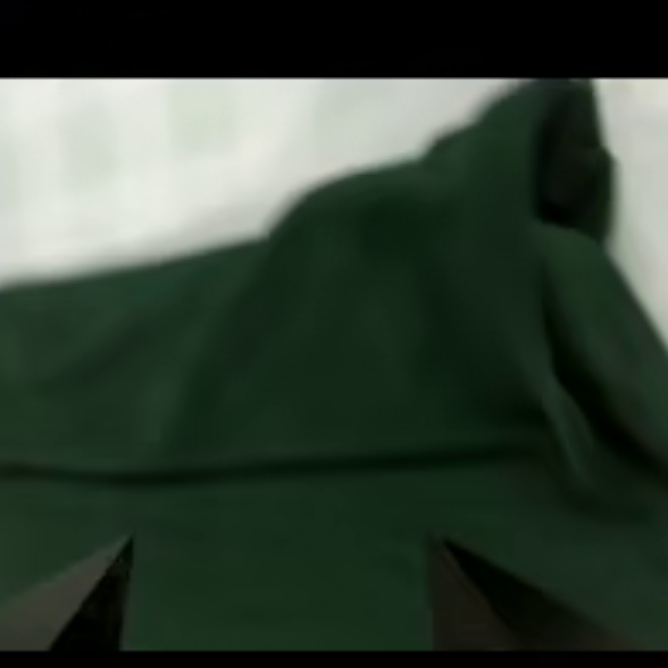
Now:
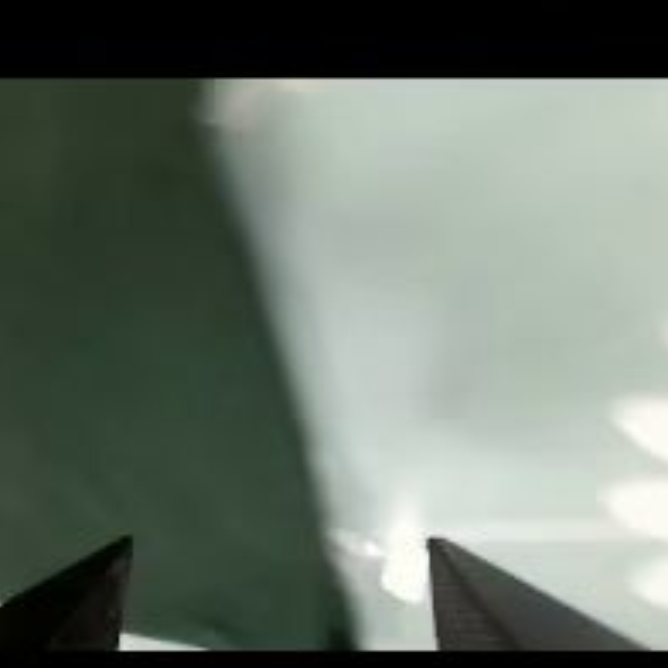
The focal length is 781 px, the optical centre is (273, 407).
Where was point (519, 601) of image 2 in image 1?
on the gripper
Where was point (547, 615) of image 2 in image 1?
on the gripper
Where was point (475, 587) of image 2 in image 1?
on the gripper
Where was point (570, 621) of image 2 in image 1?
on the gripper
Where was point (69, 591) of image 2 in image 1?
on the gripper
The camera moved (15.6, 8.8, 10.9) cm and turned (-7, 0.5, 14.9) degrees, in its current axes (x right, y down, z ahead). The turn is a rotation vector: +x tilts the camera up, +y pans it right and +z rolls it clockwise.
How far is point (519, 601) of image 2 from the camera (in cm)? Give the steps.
In image 1: it moves with the camera, so can't triangulate
Depth ≈ 15.3 cm
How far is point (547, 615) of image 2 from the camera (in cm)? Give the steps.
In image 1: it moves with the camera, so can't triangulate
Depth ≈ 14.7 cm
